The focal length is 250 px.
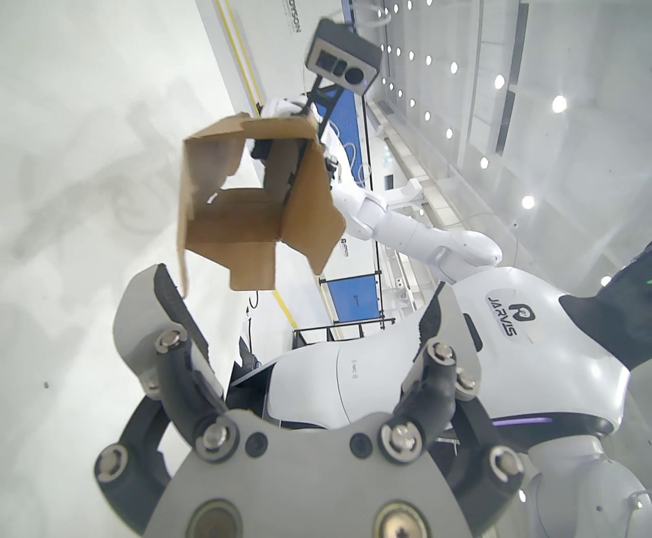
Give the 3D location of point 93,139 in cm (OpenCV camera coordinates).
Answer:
(-21.2, -13.0, 22.1)

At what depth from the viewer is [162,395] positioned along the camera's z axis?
6.8 centimetres

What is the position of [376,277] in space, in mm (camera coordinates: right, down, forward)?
(1083, 70, 4082)

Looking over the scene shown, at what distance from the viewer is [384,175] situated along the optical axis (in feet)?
19.34

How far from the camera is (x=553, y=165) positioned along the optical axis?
2998 mm

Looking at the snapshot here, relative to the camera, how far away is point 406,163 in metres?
5.90

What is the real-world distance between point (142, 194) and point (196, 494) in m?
0.32

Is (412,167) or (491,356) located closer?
(491,356)

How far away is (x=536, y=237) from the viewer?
354.1cm

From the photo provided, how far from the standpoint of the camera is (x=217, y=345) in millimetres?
391

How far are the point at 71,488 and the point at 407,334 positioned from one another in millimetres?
498

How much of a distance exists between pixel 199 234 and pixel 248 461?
0.16 meters

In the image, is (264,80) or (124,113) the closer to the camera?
(124,113)

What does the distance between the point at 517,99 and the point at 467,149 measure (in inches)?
48.80

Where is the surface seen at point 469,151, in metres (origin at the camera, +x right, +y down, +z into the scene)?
(2.963, -2.287, 4.439)

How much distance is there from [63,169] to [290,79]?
9.920ft

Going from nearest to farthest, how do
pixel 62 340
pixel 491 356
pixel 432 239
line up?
pixel 62 340 < pixel 491 356 < pixel 432 239

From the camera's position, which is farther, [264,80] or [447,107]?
[447,107]

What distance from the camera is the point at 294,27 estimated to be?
2.16 m

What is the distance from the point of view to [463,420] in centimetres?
7.3

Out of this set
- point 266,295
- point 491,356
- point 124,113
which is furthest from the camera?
point 266,295

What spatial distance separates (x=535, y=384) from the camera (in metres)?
0.31

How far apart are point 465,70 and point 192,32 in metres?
5.44
